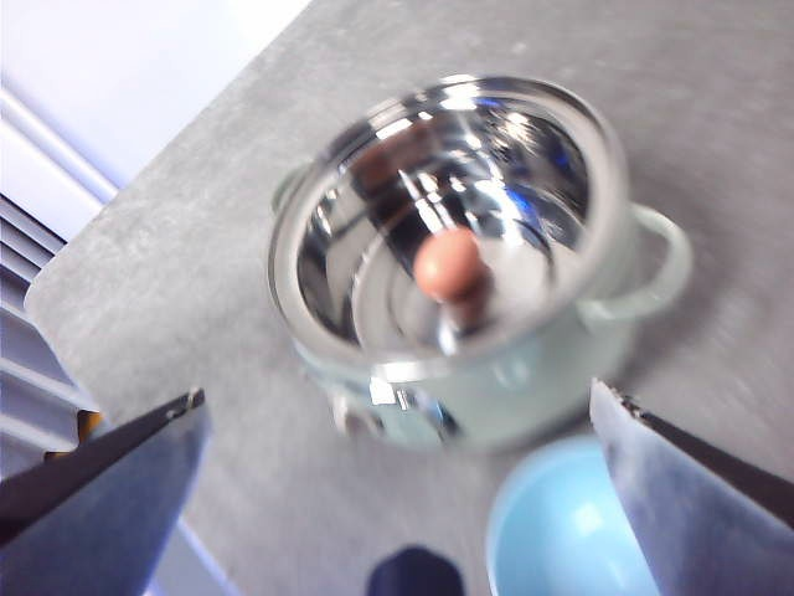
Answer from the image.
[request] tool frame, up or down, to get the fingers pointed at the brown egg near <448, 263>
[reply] Go down.
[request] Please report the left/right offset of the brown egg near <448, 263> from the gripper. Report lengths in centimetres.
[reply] Something like 3.0 centimetres to the right.
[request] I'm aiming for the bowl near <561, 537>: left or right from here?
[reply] Right!
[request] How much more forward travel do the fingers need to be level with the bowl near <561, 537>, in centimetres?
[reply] I'd say 14.6 centimetres.
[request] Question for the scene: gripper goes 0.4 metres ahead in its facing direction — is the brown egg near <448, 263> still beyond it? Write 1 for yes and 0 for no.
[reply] 0
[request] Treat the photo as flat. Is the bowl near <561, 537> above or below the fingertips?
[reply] In the photo, the bowl near <561, 537> is below the fingertips.
